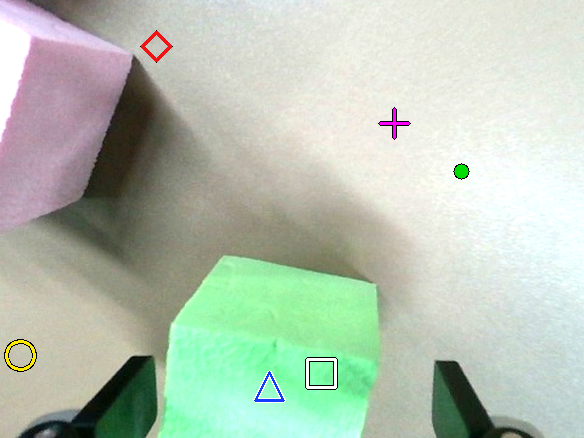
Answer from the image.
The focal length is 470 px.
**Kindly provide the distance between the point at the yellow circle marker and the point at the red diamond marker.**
14.2 centimetres.

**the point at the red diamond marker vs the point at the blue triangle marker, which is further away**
The point at the red diamond marker.

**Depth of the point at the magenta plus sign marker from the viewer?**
16.9 centimetres.

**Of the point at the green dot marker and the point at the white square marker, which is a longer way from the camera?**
The point at the green dot marker.

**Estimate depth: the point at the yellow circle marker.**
20.9 centimetres.

